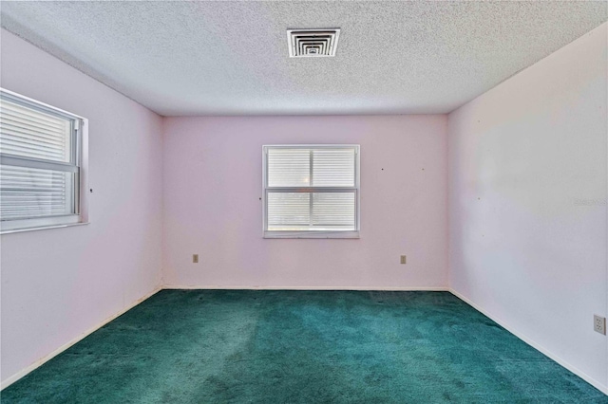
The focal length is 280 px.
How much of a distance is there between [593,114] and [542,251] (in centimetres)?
104

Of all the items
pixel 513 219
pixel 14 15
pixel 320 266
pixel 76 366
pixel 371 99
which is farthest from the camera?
pixel 320 266

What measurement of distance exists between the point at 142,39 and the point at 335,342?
8.89ft

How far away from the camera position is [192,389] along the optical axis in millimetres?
1773

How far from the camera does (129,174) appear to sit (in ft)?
10.1

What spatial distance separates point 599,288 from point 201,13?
9.87ft

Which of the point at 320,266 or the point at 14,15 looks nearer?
the point at 14,15

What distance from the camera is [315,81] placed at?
254cm

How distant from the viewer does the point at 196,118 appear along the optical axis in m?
3.71

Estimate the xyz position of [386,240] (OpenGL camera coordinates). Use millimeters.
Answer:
(1089, -510, -3670)

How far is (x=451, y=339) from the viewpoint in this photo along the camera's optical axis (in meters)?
2.39

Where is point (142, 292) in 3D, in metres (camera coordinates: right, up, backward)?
(-1.92, -1.08, -3.30)

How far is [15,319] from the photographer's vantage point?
186cm

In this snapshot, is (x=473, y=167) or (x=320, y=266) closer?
(x=473, y=167)

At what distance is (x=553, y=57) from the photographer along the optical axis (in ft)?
6.81

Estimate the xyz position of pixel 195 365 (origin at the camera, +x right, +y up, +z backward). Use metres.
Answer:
(-0.79, -1.20, -2.02)

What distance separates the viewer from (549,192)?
2.13 metres

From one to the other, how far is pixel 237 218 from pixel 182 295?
1151 mm

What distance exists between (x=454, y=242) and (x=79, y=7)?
4066 mm

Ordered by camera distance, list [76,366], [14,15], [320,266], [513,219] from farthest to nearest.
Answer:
[320,266], [513,219], [76,366], [14,15]

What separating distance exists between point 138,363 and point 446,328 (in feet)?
8.55

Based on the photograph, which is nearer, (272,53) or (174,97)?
(272,53)

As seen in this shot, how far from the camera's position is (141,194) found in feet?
10.8
